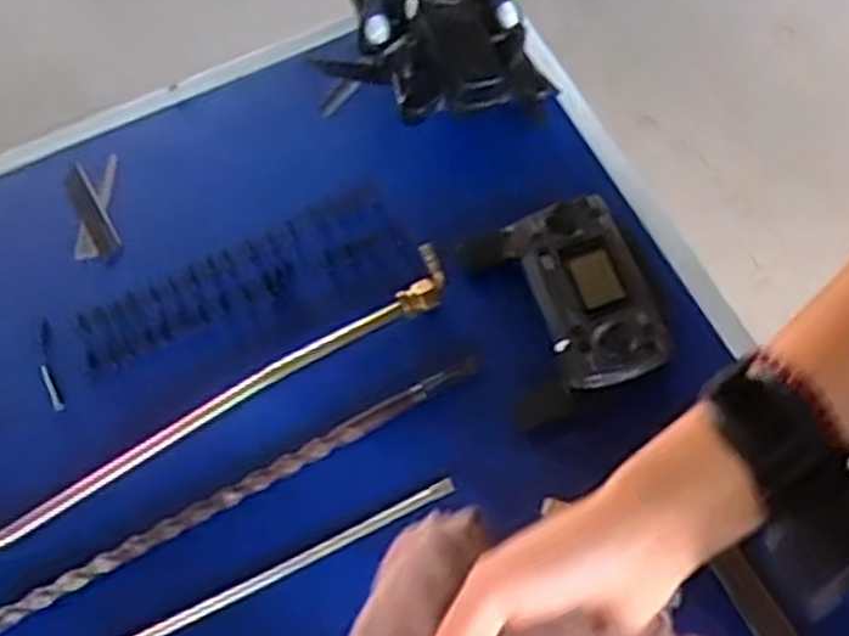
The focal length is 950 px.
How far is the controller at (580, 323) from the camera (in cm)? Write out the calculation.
Endpoints: (530, 213), (606, 389)
Actual span ≈ 13.3 cm
Span in pixels = sqrt((606 - 530)^2 + (389 - 213)^2) = 192 px
Depth = focal length * actual span / span in pixels = 950 * 13.3 / 192 = 65.8 cm
